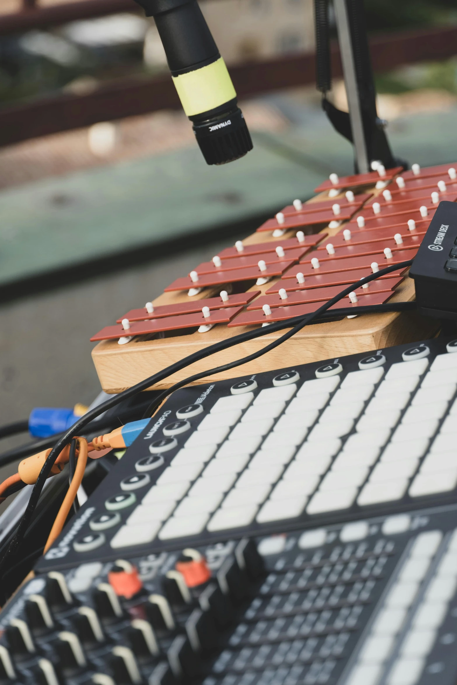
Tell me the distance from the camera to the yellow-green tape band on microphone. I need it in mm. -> ~739 mm.
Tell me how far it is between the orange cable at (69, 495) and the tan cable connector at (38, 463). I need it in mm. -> ~65 mm.
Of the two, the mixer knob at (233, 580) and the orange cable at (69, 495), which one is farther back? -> The orange cable.
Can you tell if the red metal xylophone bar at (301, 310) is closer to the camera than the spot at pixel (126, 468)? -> No.
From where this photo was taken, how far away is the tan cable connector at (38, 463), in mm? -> ~687 mm.
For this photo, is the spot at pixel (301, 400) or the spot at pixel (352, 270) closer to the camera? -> The spot at pixel (301, 400).
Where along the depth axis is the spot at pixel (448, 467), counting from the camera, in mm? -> ~522 mm.
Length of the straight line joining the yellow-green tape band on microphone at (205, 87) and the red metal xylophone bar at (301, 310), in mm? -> ~153 mm.
